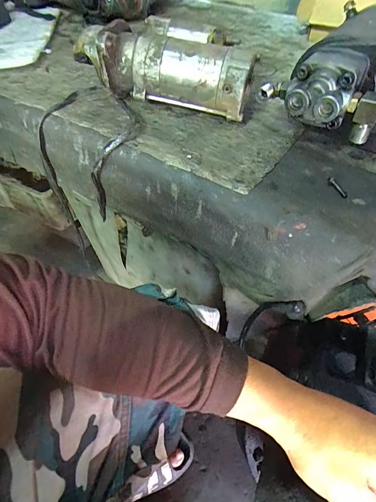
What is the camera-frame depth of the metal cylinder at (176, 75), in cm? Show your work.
Edge pixels: (74, 44), (251, 82)
Physical span parallel to the image plane ≈ 26.3 cm
Apparent span = √((251 - 74)² + (82 - 44)²) = 181 px
Focal length ≈ 300 px
Depth = focal length · physical span / apparent span = 300 · 26.3 / 181 = 43.6 cm
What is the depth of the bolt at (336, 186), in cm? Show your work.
Edge pixels: (328, 178), (347, 197)
Physical span parallel to the image plane ≈ 3.1 cm
Apparent span = √((347 - 328)² + (197 - 178)²) = 27 px
Depth = focal length · physical span / apparent span = 300 · 3.1 / 27 = 34.4 cm
